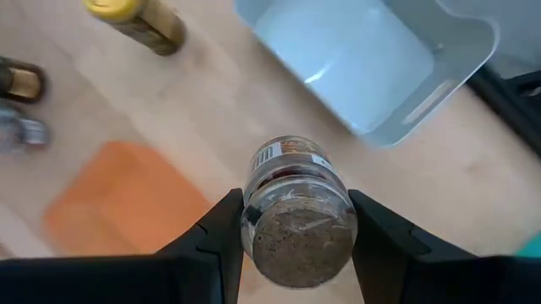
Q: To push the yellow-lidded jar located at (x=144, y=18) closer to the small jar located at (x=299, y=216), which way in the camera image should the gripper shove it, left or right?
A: right
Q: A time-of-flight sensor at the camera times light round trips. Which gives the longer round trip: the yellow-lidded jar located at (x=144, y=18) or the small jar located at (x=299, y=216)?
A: the yellow-lidded jar
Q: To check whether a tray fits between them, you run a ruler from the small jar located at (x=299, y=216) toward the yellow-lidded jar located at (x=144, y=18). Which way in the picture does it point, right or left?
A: left
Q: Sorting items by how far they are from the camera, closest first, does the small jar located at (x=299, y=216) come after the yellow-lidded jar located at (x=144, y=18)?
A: no
